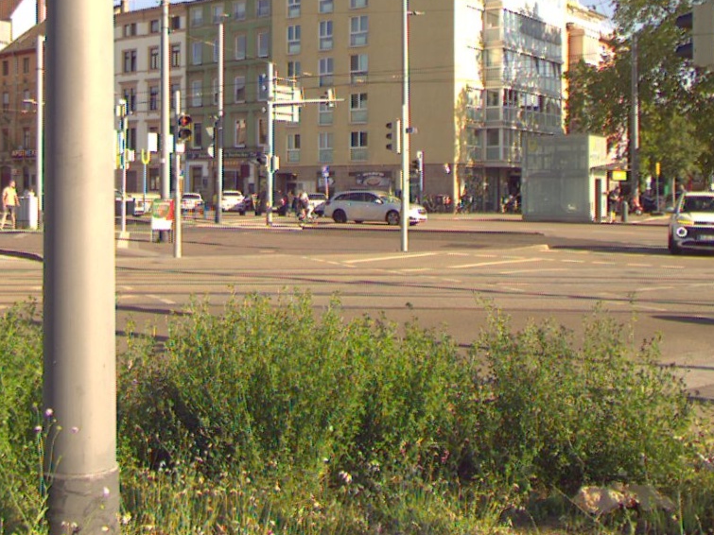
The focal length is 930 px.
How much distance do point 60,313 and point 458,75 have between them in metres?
57.0

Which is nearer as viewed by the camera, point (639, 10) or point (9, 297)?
point (9, 297)

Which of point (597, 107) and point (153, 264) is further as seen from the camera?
point (597, 107)

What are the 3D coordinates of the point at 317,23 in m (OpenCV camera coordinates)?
(-3.05, -17.80, 69.67)

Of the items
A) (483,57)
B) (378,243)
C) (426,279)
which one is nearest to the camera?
(426,279)

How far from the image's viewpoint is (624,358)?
898cm

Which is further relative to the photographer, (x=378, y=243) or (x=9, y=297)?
(x=378, y=243)

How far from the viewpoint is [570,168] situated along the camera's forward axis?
4835 cm

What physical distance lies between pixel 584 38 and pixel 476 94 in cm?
1871

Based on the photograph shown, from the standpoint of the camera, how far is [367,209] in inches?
1629

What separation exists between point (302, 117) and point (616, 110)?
22002mm

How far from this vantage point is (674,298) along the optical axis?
526 inches

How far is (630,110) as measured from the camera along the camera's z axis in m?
60.1

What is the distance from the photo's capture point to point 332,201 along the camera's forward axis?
42331mm

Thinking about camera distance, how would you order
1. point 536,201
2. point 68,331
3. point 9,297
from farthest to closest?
1. point 536,201
2. point 68,331
3. point 9,297

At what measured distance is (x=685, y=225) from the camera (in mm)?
24855

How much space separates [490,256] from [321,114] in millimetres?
51215

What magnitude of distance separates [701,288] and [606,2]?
56.9 metres

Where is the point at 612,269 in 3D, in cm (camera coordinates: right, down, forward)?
(457, -1, 1801)

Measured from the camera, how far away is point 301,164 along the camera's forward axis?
70949mm

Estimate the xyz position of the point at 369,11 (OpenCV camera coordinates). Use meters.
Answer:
(0.87, -17.73, 66.76)

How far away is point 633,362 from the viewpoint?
8813 mm

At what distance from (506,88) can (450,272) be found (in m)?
54.4
